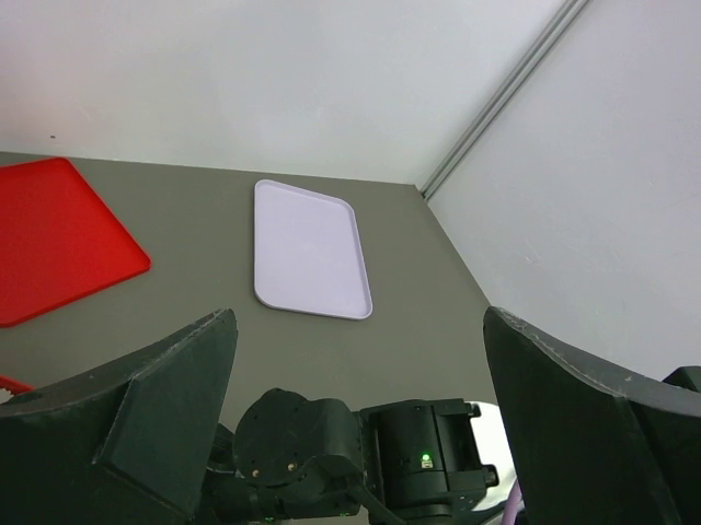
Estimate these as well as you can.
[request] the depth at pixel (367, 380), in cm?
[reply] about 70.0 centimetres
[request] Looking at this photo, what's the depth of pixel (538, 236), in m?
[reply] about 0.944 metres
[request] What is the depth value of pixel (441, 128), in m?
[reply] about 1.020 metres
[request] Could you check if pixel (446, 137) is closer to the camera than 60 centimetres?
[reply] nope
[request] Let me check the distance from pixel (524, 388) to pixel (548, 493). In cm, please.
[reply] about 2.5 centimetres
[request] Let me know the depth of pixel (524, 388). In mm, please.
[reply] about 112 millimetres
